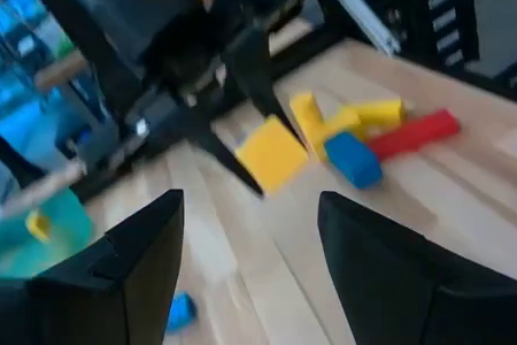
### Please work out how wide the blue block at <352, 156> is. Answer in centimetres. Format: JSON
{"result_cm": 3.7}

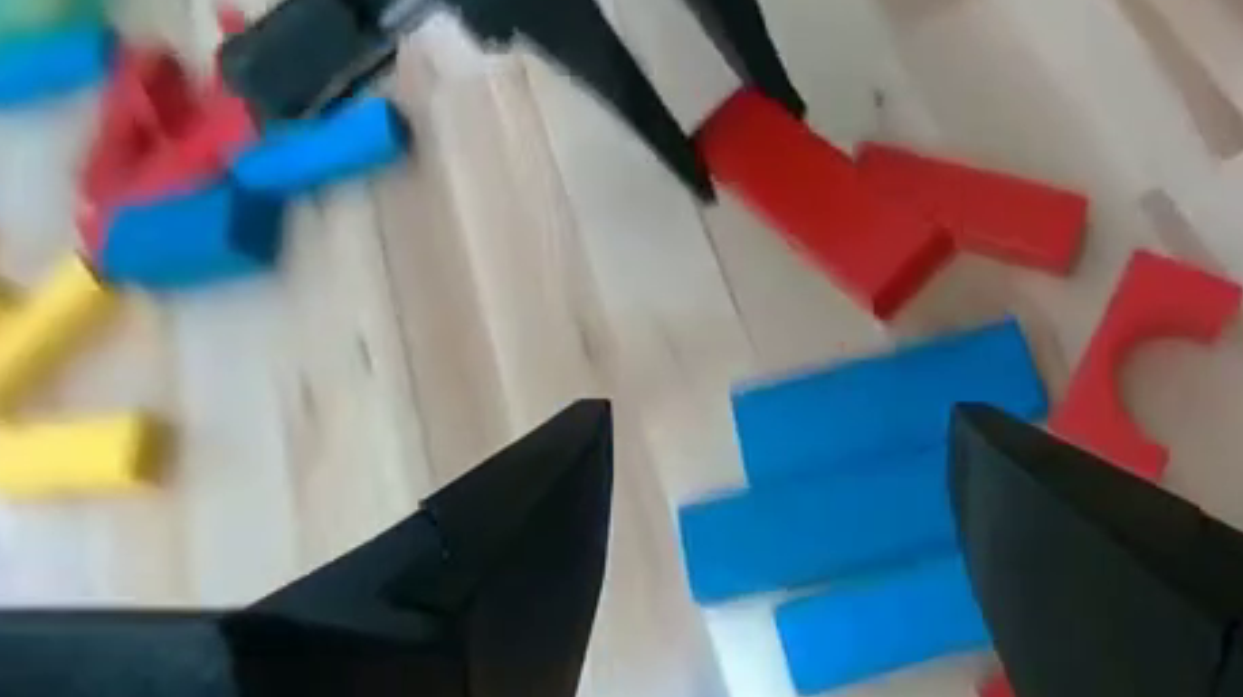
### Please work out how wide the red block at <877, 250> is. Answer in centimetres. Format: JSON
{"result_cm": 2.4}

